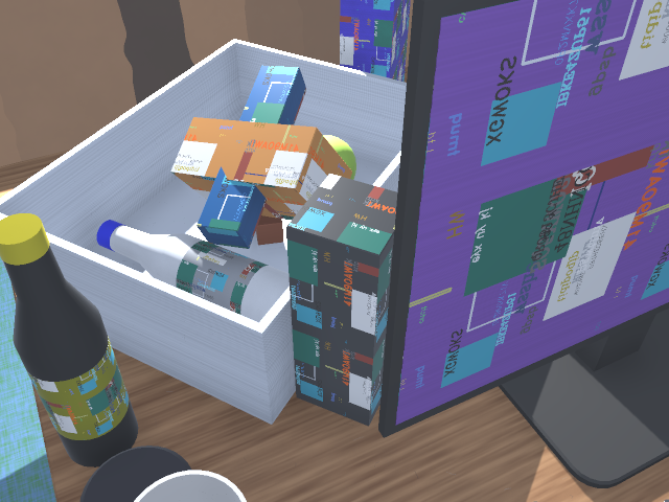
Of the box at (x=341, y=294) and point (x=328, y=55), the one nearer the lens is the box at (x=341, y=294).
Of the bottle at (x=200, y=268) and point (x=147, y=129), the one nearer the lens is the bottle at (x=200, y=268).
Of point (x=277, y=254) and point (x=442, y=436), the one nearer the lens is point (x=442, y=436).
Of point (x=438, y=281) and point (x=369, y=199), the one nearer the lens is point (x=438, y=281).
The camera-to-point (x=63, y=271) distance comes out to 23.5 inches.
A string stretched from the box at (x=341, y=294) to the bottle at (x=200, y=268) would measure 8.0 inches.
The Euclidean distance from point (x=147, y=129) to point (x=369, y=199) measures 14.7 inches.
